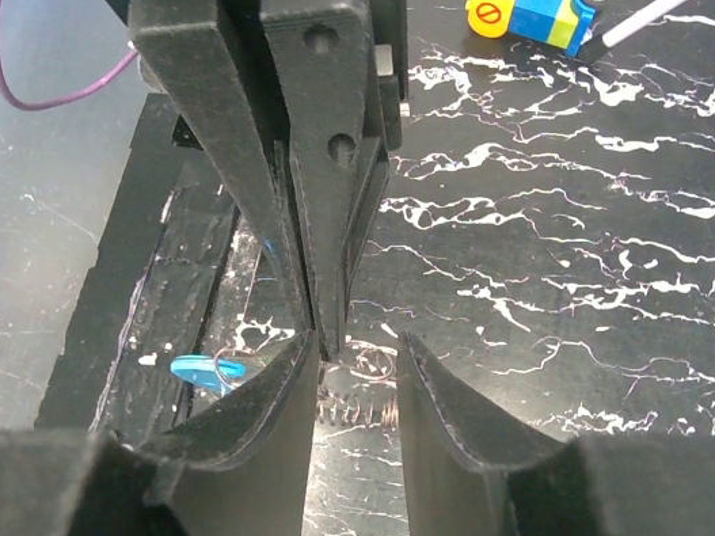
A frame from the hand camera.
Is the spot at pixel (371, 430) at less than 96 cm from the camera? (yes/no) Yes.
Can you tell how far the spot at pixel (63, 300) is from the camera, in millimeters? 478 mm.
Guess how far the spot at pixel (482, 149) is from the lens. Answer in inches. 18.8 in.
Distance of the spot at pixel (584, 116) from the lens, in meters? 0.478 m.
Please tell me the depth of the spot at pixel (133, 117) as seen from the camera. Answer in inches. 21.1 in.
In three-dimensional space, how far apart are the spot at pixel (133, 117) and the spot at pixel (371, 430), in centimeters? 38.4 cm.
